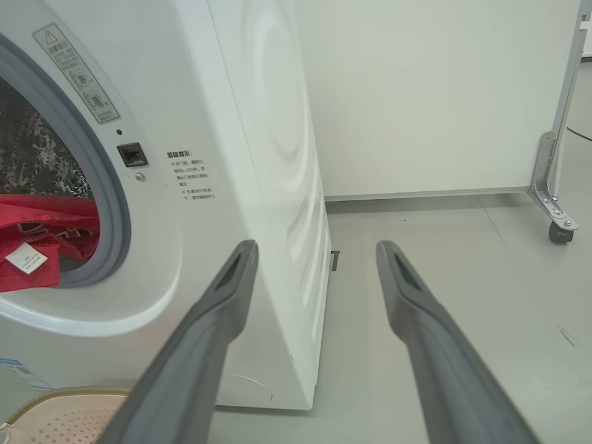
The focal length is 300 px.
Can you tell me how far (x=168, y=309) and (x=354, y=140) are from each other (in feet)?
2.176

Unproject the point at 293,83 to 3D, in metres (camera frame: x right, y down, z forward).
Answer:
(-0.005, -0.238, 0.535)

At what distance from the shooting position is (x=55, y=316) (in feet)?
1.443

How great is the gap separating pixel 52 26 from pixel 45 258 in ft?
0.796

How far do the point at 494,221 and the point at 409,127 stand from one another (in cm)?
36.9

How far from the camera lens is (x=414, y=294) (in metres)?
0.086

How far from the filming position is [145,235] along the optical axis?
33.3 centimetres

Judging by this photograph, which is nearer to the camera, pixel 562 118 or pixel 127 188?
pixel 127 188

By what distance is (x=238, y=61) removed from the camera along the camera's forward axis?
293 mm

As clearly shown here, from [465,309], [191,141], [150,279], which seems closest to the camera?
[191,141]

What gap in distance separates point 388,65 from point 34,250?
30.14 inches

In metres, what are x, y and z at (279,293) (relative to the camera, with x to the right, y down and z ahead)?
(-0.022, 0.084, 0.356)

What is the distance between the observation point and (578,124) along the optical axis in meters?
1.330

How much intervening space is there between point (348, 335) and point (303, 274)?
0.737 feet

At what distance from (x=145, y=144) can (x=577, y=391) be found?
70.4 centimetres

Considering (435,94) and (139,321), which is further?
(435,94)

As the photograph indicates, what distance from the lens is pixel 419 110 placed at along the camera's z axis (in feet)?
2.543

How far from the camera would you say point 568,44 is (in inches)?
25.39

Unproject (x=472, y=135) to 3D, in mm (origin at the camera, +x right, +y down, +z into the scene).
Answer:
(456, -226, 785)

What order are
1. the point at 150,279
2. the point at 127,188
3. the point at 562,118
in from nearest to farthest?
the point at 127,188
the point at 150,279
the point at 562,118

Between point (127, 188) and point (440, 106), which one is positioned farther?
point (440, 106)

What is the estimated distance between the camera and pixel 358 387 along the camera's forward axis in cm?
52.1

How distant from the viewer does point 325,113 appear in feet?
2.697
